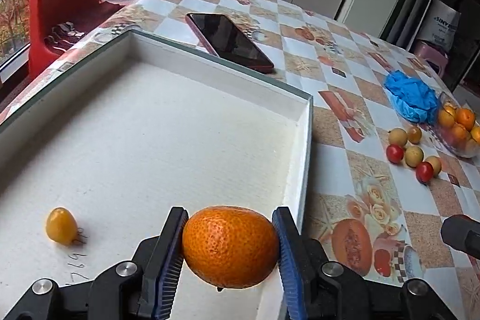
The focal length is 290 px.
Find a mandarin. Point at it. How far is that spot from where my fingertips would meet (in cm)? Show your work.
Where the fingertips would meet: pixel (230, 215), depth ≈ 13.1 cm
Mandarin: pixel (230, 246), depth ≈ 9.1 cm
Forward = object depth − fingertip depth = 9.1 − 13.1 = -4.0 cm
Right of the fingertips ≈ 0.0 cm
Down from the fingertips ≈ 0.0 cm
Distance = √(forward² + right² + down²) = √((-4.0)² + 0.0² + 0.0²) = 4.0 cm
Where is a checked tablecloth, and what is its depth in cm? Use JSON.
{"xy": [367, 84], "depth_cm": 43.6}
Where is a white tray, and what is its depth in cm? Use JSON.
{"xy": [153, 121], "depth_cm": 24.3}
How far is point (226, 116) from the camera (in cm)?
27.5
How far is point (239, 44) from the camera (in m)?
0.382
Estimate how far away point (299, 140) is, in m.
0.257
